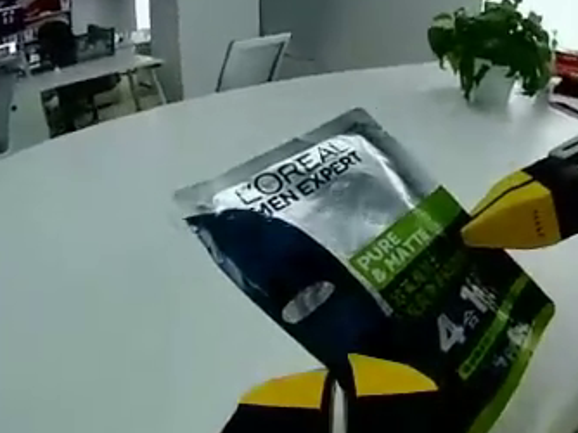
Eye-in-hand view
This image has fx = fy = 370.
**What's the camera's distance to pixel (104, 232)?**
40.4 cm

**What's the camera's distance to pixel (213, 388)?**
23.3 cm

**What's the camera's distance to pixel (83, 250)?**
37.4 cm

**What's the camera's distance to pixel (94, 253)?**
36.8 cm

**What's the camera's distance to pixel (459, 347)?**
13.8 cm

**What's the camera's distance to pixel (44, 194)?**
50.0 cm

